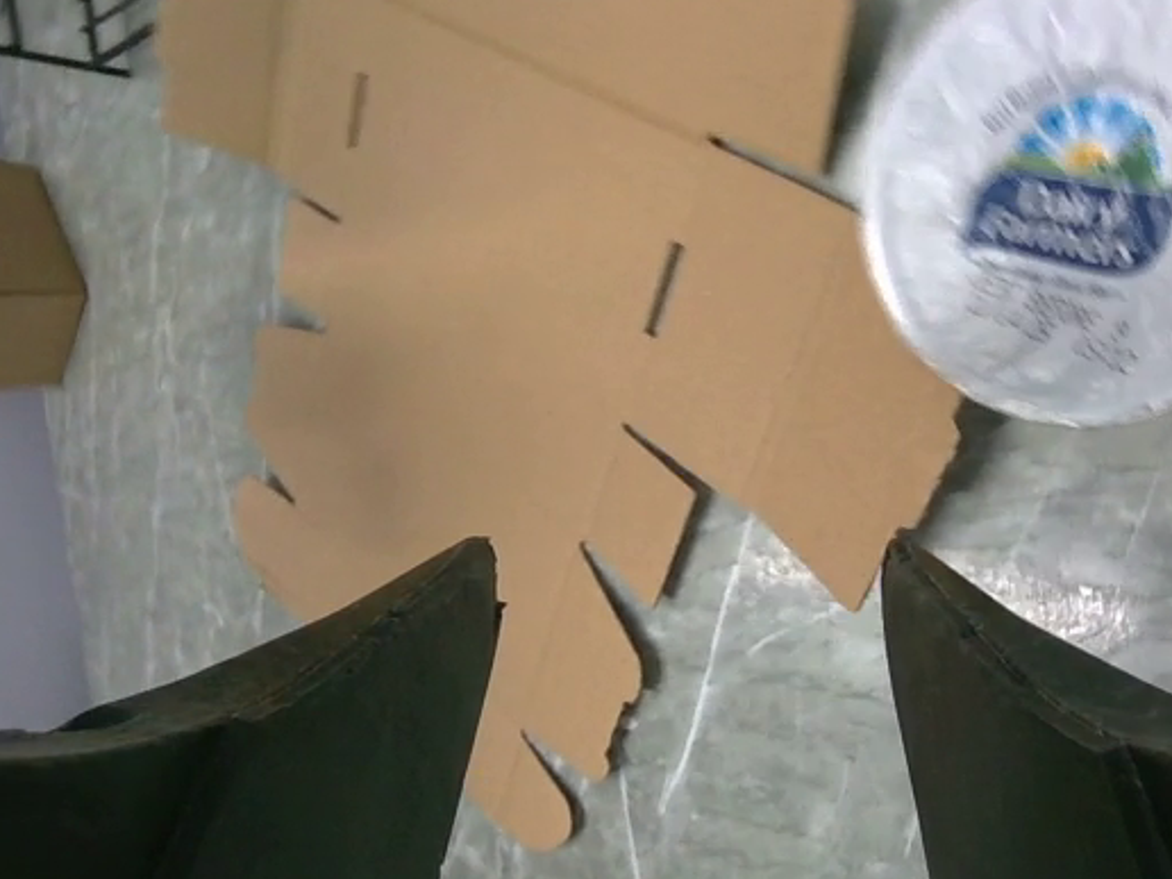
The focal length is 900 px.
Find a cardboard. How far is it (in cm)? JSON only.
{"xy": [28, 275], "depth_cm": 55.3}
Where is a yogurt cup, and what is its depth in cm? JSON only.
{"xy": [1118, 148], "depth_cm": 13.3}
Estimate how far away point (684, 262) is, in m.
0.268
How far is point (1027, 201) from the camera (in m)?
0.142
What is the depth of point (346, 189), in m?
0.373
